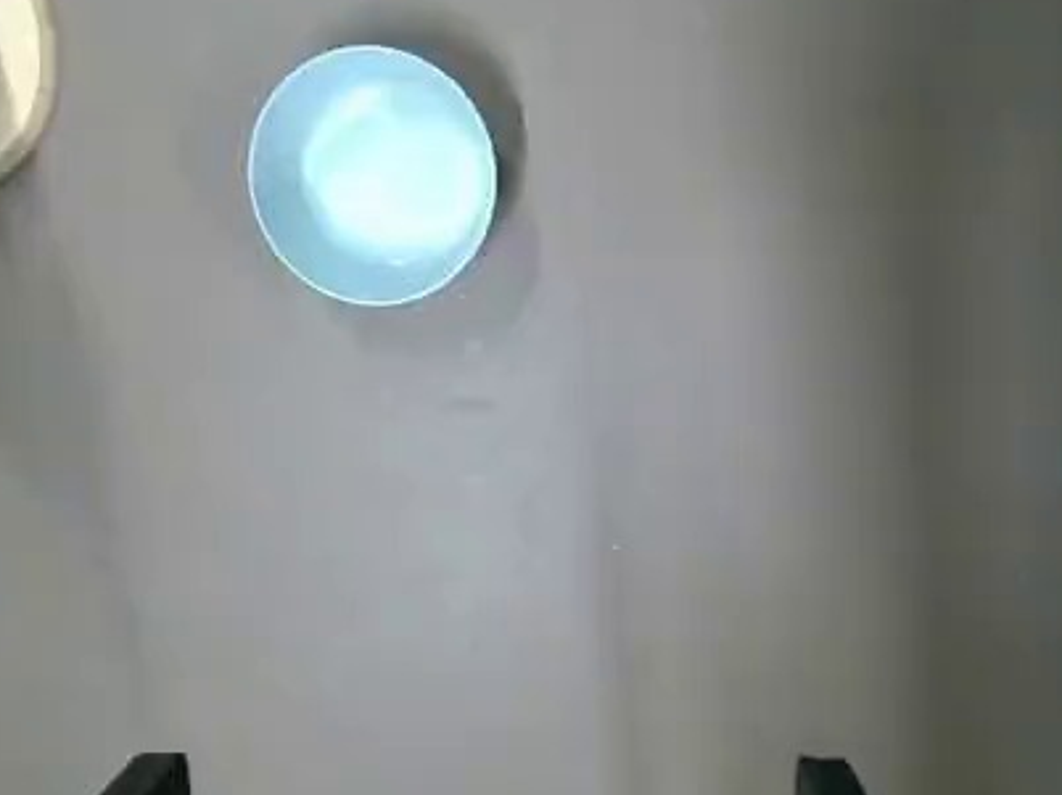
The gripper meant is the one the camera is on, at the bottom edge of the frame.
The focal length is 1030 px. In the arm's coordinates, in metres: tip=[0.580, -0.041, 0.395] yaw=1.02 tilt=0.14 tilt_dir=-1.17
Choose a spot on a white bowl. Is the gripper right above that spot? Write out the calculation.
White bowl: pixel (373, 170)
Spot straight below the gripper: (611, 357)
Gap right in the picture ≈ -0.121 m
Gap up in the picture ≈ 0.096 m
Picture right, in the arm's axes = (cos(yaw), sin(yaw)) = (cos(1.02), sin(1.02)) = (0.523, 0.852)
Picture up, in the arm's axes = (-sin(yaw), cos(yaw)) = (-0.852, 0.523)
Move = gap right × picture right + gap up × picture up = -0.121 × (0.523, 0.852) + 0.096 × (-0.852, 0.523) = (-0.145, -0.053) m
New position = tip + move = (0.580, -0.041) + (-0.145, -0.053) = (0.435, -0.094) m
Distance to move = √((-0.145)² + (-0.053)²) = 0.154 m
Lined up (within 0.02 m)? 0.154 ≥ 0.02, so no
